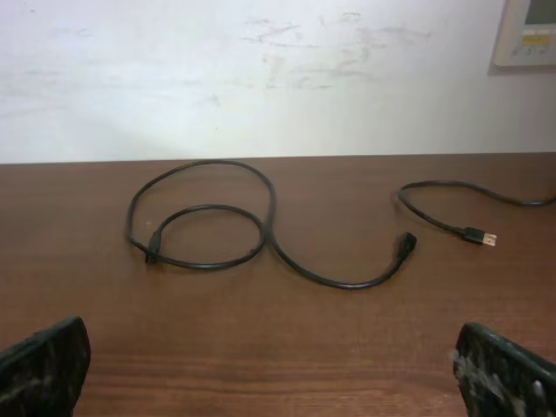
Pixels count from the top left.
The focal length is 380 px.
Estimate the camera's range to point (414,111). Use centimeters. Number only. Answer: 58.0
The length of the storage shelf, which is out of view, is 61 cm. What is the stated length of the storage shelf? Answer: 61 cm
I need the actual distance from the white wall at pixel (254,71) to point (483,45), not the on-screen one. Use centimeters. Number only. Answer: 32.9
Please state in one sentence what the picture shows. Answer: The picture shows black electrical cables lying on a brown wooden surface in front of a scuffed white wall, with part of a pale device with a display at the upper right and dark gripper fingers at the lower corners.
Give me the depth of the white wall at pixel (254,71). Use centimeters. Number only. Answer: 55.0
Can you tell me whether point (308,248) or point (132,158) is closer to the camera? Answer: point (308,248)
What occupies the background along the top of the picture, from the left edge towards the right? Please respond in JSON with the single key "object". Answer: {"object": "white wall"}
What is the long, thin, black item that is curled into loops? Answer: An electrical power cord
